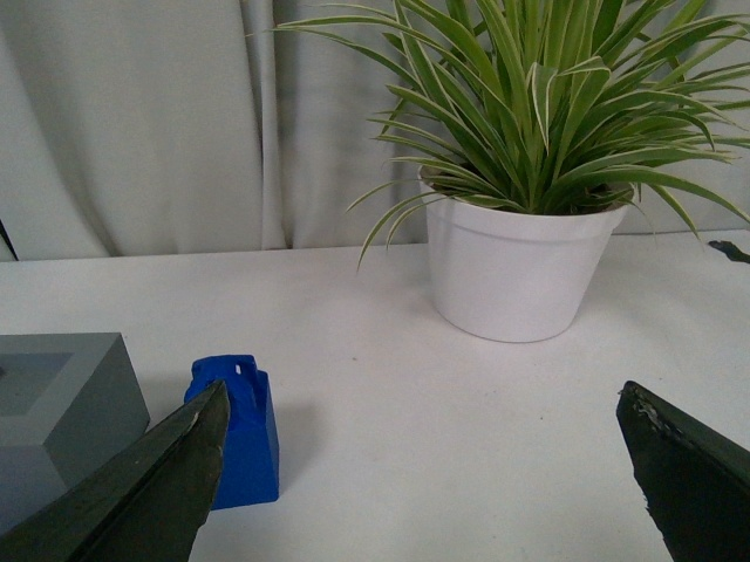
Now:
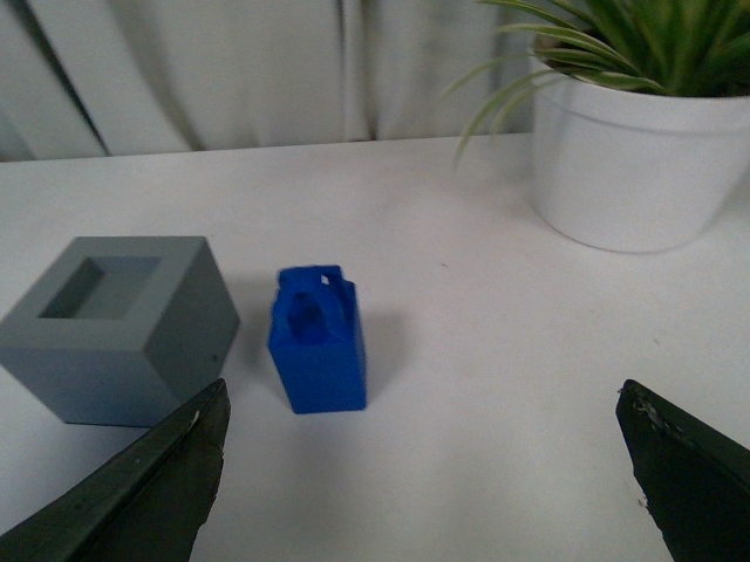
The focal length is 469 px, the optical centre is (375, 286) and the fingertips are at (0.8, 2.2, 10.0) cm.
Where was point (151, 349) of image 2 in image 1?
[53, 443]
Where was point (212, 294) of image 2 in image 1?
[123, 390]
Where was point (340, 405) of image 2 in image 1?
[251, 497]
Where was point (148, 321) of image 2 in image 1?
[52, 415]
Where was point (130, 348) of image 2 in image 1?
[29, 443]
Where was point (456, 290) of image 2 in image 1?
[365, 382]
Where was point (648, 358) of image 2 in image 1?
[535, 433]
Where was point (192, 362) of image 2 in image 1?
[96, 459]
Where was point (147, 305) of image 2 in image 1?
[52, 399]
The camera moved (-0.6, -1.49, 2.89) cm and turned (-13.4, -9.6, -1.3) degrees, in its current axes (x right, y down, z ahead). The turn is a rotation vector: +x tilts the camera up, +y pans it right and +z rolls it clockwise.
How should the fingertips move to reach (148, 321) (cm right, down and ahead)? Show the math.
In image 1: (52, 415)
Lens distortion: small, but the point shifts too little to triangulate reliably
Estimated depth ≈ 24.2 cm
Right of the camera = (x - centre x) × depth / focal length = (148 - 375) × 24.2 / 469 = -11.7 cm
Down from the camera = (y - centre y) × depth / focal length = (321 - 286) × 24.2 / 469 = 1.8 cm
Offset = (right, down, depth) - fingertips = (-11.7, 1.8, 24.2) - (0.8, 2.2, 10.0) = (-12.5, -0.4, 14.2) cm
Between the fingers? no
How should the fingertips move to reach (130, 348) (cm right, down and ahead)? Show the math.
In image 1: (29, 443)
Lens distortion: small
Corrected for the turn = (29, 443) rotated by (13.4, 9.6, 1.3) degrees = (148, 313)
Disparity in y = 313 - 348 = -35 px
Pixels from centre = 313 - 286 = 27 px
Depth = (focal length × move down - pixels from centre × move ahead) / disparity = (469 × (-1.49) - 27 × 2.89) / (-35) = (-698.81 - 78.03) / (-35) = -776.84 / (-35) = 22.2 cm
Right of the camera = (x - centre x) × depth / focal length = (130 - 375) × 22.2 / 469 = -11.6 cm
Down from the camera = (y - centre y) × depth / focal length = (348 - 286) × 22.2 / 469 = 2.9 cm
Offset = (right, down, depth) - fingertips = (-11.6, 2.9, 22.2) - (0.8, 2.2, 10.0) = (-12.4, 0.7, 12.2) cm
Between the fingers? no
